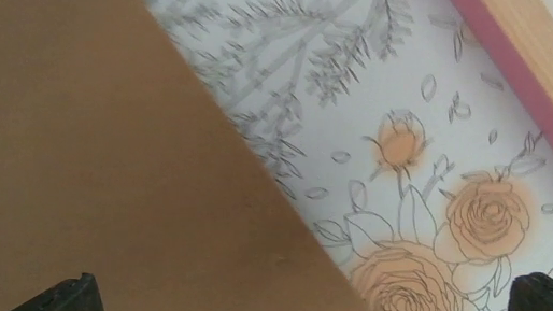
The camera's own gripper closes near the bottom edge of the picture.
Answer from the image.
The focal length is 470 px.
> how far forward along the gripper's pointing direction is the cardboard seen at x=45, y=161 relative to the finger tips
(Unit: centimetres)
Around 8.4 centimetres forward.
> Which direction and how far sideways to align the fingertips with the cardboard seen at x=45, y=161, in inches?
Approximately 3.9 inches left.
